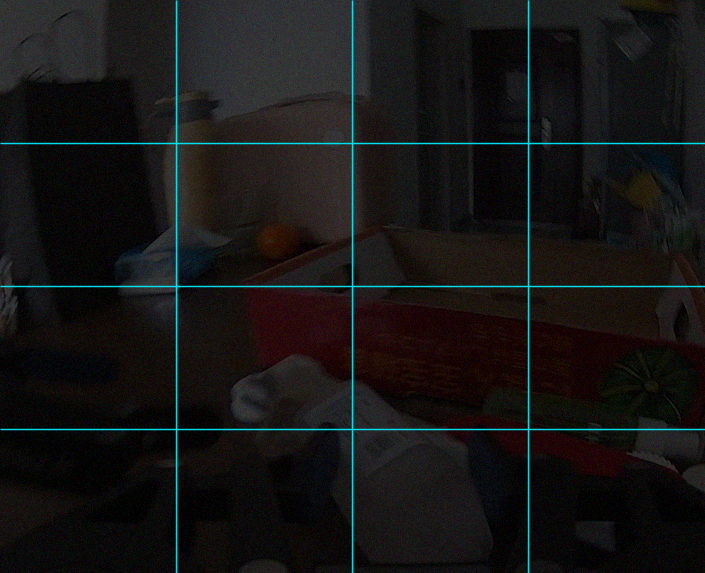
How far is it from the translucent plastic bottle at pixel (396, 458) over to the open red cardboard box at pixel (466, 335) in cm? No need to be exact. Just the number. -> 14
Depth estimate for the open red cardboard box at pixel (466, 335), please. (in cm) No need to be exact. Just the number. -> 27
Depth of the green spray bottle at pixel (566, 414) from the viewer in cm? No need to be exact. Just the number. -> 23
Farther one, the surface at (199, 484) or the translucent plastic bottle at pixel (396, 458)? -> translucent plastic bottle at pixel (396, 458)
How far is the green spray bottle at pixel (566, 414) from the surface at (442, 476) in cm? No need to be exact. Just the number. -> 12
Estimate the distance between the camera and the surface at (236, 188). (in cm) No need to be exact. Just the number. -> 79
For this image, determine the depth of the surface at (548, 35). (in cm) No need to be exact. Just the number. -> 400
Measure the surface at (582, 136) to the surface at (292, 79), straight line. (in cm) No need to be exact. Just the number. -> 292
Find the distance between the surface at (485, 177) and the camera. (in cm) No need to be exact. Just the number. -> 478
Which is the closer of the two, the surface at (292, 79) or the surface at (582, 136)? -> surface at (292, 79)
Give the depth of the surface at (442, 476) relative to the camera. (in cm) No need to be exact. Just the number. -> 14
